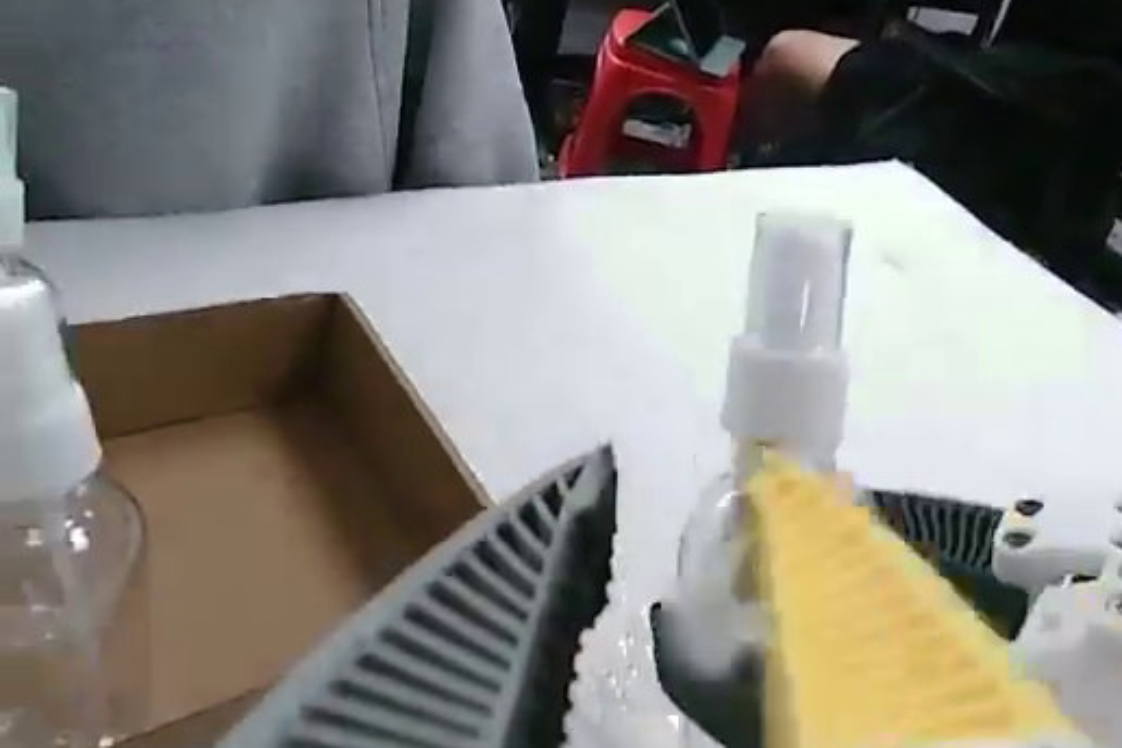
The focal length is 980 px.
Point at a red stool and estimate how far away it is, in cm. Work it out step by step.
Pixel: (655, 116)
Edges: (591, 89), (729, 142)
Apparent size = sqrt((729 - 591)**2 + (142 - 89)**2) = 148 px
Actual size ~ 26.0 cm
Depth = focal length * actual size / apparent size = 980 * 26.0 / 148 = 172.2 cm
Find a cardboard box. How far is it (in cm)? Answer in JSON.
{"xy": [292, 475], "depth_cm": 36.1}
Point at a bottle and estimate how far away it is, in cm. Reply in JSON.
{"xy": [75, 612], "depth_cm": 22.1}
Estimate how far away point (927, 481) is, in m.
0.46
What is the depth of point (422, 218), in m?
0.54
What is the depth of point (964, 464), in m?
0.47
